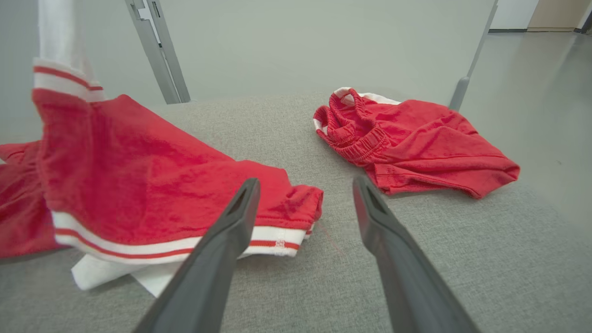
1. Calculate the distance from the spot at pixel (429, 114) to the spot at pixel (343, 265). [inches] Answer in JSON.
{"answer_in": 8.3}
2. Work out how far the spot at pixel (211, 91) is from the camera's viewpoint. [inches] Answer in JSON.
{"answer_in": 28.3}
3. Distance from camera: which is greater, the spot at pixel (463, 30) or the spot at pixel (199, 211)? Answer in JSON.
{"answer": "spot at pixel (463, 30)"}
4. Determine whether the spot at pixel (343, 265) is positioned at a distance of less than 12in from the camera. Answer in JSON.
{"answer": true}
